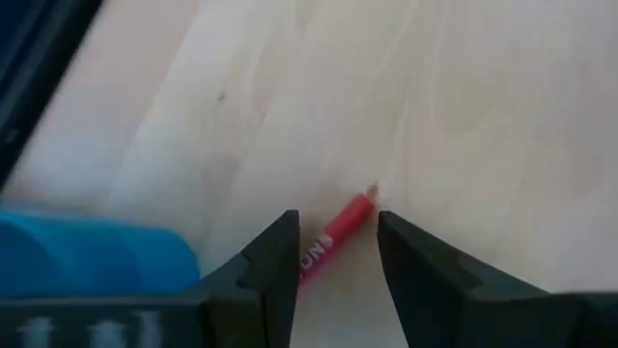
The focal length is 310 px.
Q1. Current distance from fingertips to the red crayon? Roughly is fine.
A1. About 5 millimetres.

